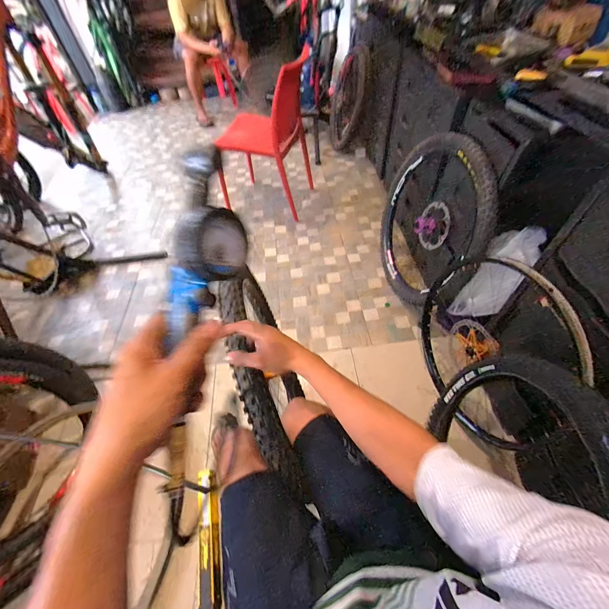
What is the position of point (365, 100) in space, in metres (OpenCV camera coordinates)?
(0.449, -1.500, 2.179)

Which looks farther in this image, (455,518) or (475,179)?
(475,179)

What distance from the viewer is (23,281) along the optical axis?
157.7 cm

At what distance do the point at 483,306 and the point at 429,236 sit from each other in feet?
1.490

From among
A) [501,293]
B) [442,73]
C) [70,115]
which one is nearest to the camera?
[501,293]

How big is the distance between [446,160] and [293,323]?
935 millimetres

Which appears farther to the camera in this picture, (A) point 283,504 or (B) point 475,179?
(B) point 475,179

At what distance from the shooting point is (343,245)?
176.9cm

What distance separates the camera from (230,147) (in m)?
2.156

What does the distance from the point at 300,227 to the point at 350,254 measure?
409 mm

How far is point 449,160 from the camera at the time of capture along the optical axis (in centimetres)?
113.3

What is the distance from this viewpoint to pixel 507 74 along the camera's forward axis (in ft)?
2.928

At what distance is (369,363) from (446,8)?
67.13 inches

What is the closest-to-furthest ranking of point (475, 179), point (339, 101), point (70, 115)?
point (475, 179), point (70, 115), point (339, 101)

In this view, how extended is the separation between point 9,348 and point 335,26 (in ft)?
8.037

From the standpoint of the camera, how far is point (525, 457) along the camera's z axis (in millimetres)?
892

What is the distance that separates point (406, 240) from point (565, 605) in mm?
1725

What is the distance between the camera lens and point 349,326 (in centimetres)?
143.8

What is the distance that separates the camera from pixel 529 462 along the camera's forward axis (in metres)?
0.885

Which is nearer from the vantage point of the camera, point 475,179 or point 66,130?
point 475,179

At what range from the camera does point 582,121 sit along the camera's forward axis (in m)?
0.702

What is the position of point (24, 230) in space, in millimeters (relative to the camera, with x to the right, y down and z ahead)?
(-1818, -481, 1929)

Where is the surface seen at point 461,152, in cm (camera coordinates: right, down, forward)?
(55.5, -53.8, 105.2)
